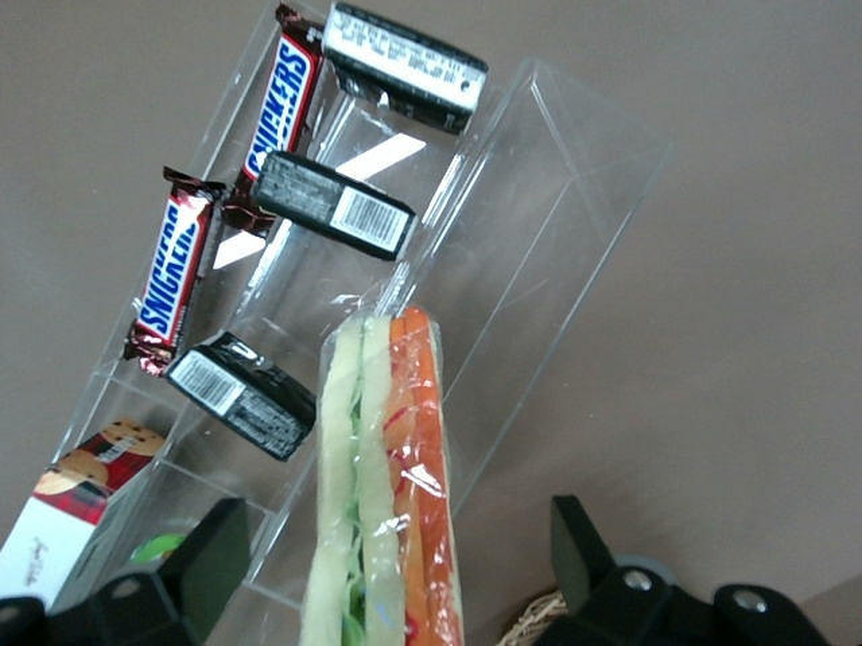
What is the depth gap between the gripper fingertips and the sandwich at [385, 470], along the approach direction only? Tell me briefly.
Along the tool axis, the sandwich at [385, 470] sits beyond the tool tip by 3.7 cm.

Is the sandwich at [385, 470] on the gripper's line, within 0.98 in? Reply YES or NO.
YES

